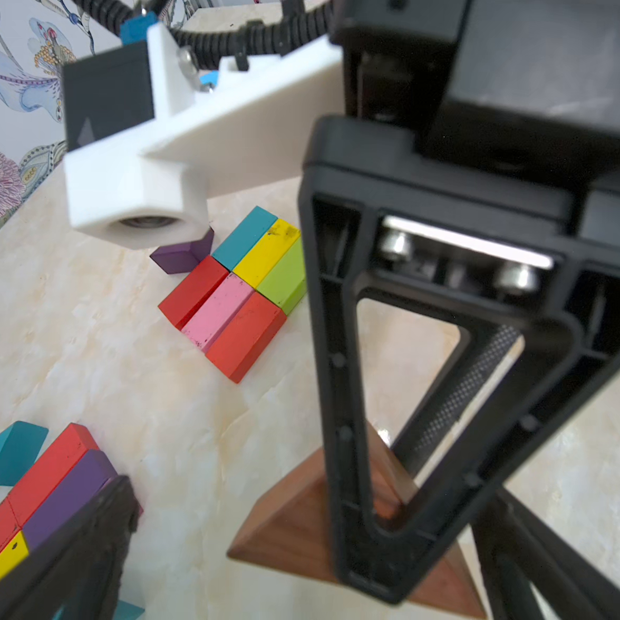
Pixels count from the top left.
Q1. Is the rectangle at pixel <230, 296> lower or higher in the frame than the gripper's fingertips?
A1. Higher.

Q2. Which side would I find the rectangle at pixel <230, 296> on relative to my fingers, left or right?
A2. Left.

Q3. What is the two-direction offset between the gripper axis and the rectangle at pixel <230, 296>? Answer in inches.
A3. Left 2.3 inches, down 1.6 inches.

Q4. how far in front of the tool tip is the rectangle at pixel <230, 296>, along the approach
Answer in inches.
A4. 7.5 inches.

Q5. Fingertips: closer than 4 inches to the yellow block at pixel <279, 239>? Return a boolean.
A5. False

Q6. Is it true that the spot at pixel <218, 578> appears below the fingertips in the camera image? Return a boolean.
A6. True.

